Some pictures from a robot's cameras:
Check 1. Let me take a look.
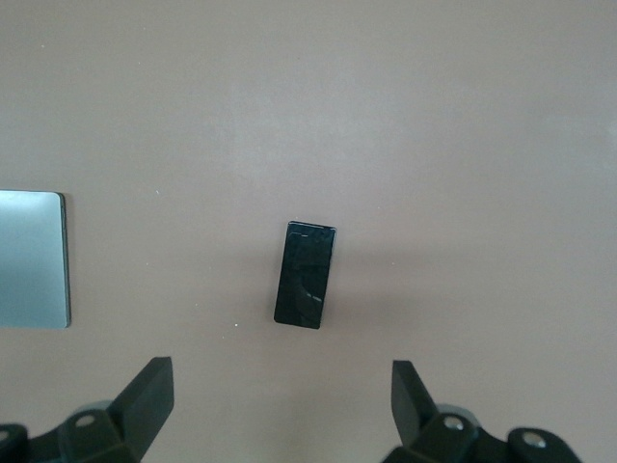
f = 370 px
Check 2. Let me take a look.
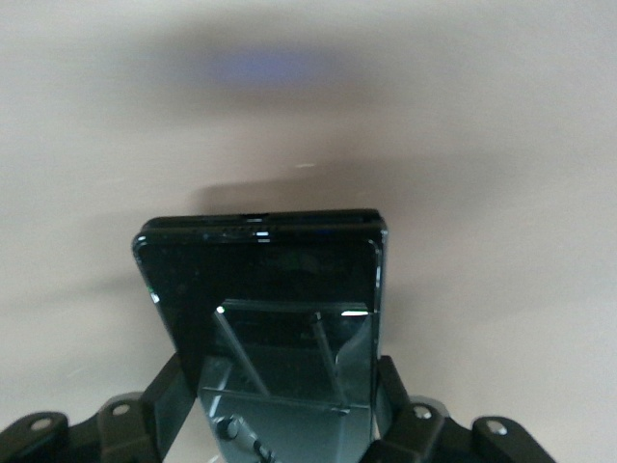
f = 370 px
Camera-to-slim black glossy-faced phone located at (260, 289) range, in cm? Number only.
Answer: 11.5
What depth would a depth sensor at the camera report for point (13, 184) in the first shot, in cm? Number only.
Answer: 55.8
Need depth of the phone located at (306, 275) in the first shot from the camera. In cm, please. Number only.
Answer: 55.8
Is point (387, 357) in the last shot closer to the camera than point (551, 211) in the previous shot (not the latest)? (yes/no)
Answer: yes
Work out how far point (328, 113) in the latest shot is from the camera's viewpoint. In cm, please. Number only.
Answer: 13.1
